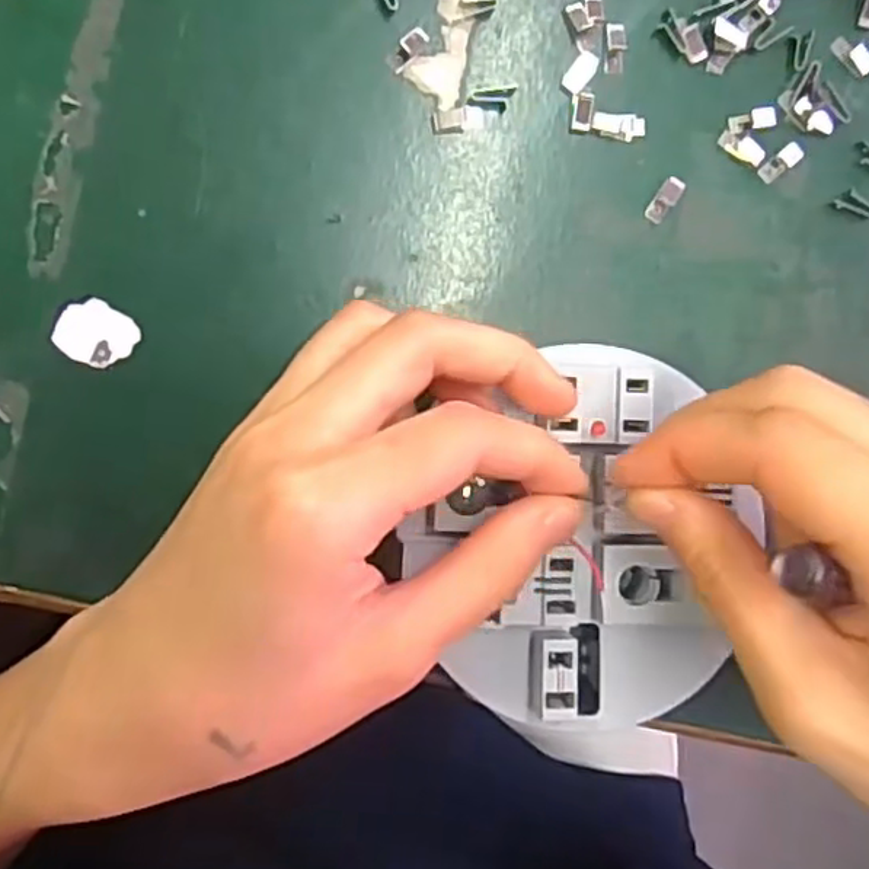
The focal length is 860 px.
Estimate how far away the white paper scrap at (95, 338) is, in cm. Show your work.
Opposite edges: (59, 313), (130, 356)
Real size ≈ 2.3 cm
Apparent size = √((130 - 59)² + (356 - 313)²) = 83 px
Depth = focal length × real size / apparent size = 860 × 2.3 / 83 = 23.8 cm
